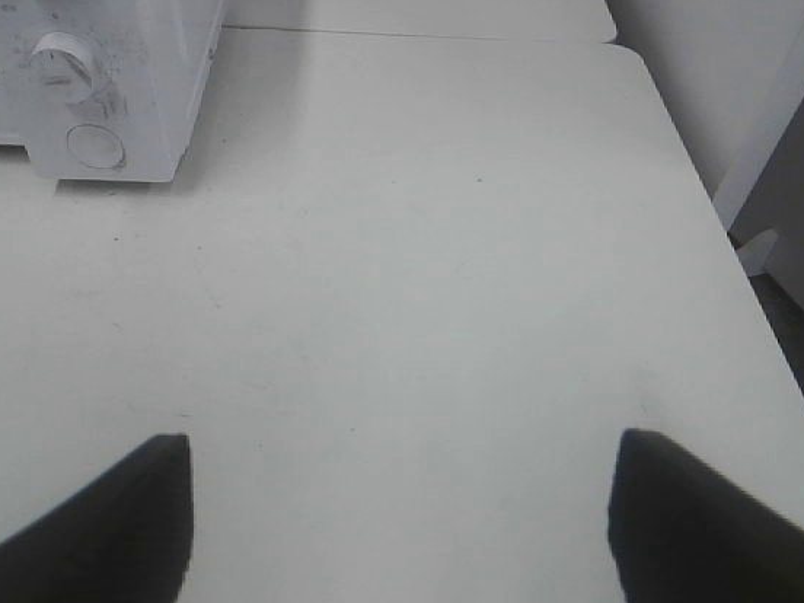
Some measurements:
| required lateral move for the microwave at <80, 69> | left |
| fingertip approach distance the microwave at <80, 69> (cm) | 35.3 |
